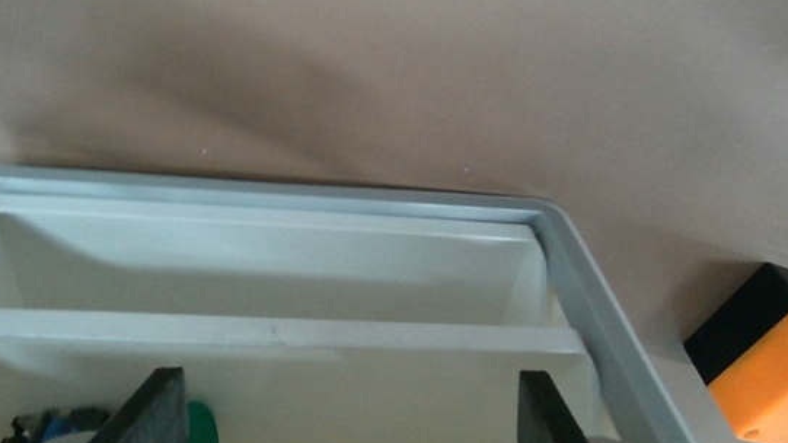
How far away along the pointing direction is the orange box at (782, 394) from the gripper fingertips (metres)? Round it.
0.12 metres
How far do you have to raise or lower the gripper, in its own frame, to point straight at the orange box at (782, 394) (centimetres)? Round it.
5 centimetres down
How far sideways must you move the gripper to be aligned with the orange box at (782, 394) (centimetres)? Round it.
21 centimetres right
